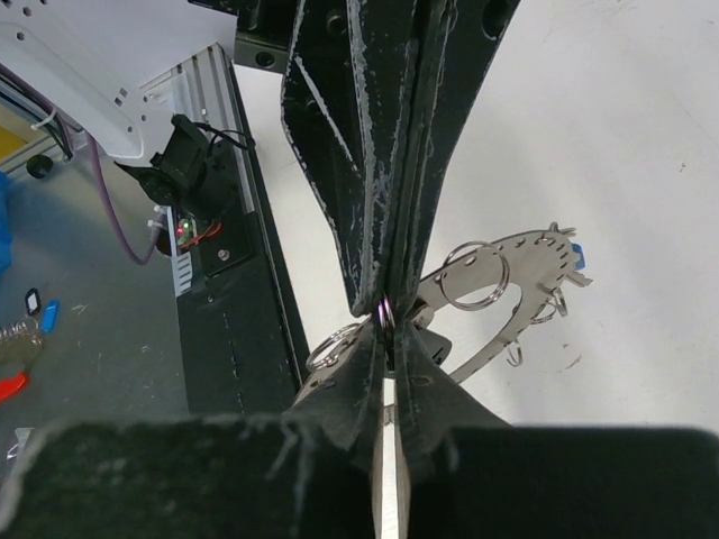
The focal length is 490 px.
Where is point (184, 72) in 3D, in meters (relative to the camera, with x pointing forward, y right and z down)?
(0.791, -0.275, -0.313)

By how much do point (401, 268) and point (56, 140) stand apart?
2.927 ft

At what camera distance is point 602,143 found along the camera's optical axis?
475mm

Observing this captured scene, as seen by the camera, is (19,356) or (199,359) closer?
(199,359)

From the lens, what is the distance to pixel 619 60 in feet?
1.650

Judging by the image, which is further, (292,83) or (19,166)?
(19,166)

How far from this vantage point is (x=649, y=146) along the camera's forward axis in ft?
1.491

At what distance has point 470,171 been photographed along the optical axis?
523mm

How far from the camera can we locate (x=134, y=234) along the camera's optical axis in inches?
27.22

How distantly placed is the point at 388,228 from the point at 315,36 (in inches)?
2.55

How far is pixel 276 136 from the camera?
0.658m

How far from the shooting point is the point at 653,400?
37.5 cm

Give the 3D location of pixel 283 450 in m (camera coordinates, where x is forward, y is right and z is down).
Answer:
(0.032, -0.005, 0.012)

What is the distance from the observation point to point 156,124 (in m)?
0.540

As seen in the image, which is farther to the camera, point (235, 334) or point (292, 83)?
point (235, 334)

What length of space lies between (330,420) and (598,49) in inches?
22.91

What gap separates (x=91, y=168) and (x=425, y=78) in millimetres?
806
